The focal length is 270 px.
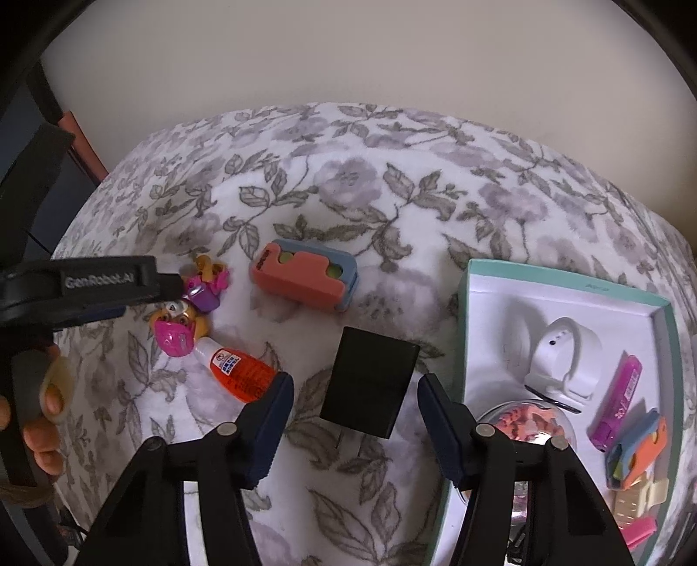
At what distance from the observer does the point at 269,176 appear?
9.89 inches

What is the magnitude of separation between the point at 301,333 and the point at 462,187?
18.8 cm

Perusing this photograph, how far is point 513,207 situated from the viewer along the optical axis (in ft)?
0.65

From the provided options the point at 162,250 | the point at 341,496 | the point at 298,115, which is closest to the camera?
the point at 341,496

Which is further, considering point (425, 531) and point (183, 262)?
point (183, 262)

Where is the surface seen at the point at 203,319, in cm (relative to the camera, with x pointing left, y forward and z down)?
(10.9, 17.4, 0.9)

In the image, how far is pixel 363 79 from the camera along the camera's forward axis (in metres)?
0.28

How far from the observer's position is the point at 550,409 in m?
0.11

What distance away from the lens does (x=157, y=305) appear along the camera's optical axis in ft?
0.66

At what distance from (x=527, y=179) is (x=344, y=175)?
19.2cm

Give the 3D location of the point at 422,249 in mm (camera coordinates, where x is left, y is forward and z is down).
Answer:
(-51, 190, -42)

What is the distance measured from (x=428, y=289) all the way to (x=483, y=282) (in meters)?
0.04

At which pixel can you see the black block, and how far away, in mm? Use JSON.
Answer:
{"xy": [370, 385], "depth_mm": 129}

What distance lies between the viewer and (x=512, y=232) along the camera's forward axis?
189 mm

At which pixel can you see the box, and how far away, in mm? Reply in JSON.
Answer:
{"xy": [566, 285], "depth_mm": 144}

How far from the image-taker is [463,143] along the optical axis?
9.64 inches

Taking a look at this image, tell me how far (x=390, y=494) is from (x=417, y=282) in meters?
0.14

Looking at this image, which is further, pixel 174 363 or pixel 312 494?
pixel 174 363

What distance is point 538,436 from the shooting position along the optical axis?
10.4 cm
